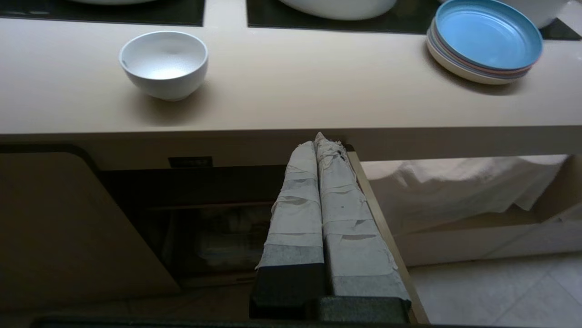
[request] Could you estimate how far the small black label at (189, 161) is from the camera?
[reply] 18.6 in
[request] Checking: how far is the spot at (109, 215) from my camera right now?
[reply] 21.7 in
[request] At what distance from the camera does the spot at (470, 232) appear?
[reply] 39.4 in
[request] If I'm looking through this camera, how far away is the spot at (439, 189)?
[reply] 32.4 in
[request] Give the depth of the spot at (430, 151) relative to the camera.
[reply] 20.6 in
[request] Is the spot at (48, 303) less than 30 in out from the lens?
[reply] no
